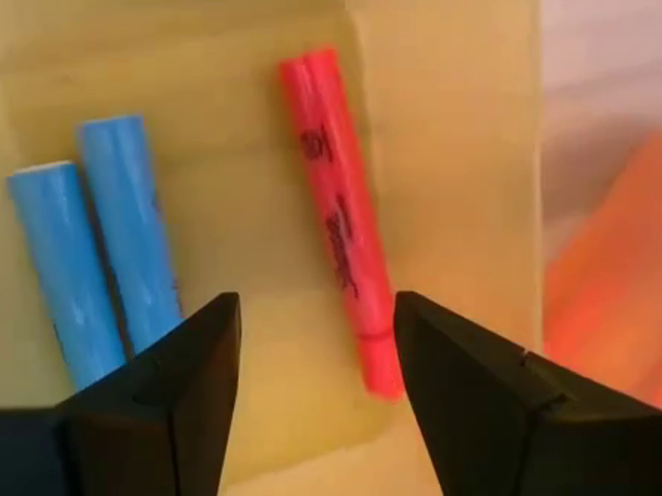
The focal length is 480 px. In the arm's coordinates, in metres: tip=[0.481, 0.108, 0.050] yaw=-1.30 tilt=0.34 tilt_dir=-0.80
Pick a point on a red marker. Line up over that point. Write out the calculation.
Red marker: pixel (341, 237)
Going straight down, the gripper lands at: (263, 264)
Offset right in the picture ≈ 0.022 m
Offset up in the picture ≈ 0.011 m
Picture right, in the arm's axes = (cos(yaw), sin(yaw)) = (cos(-1.30), sin(-1.30)) = (0.267, -0.964)
Picture up, in the arm's axes = (-sin(yaw), cos(yaw)) = (0.964, 0.267)
Move = offset right * picture right + offset up * picture up = 0.022 * (0.267, -0.964) + 0.011 * (0.964, 0.267) = (0.016, -0.018) m
New position = tip + move = (0.481, 0.108) + (0.016, -0.018) = (0.497, 0.090) m
Length of the move = sqrt(0.016^2 + (-0.018)^2) = 0.024 m
Already lined up (within 0.02 m)? 0.024 >= 0.02, so no
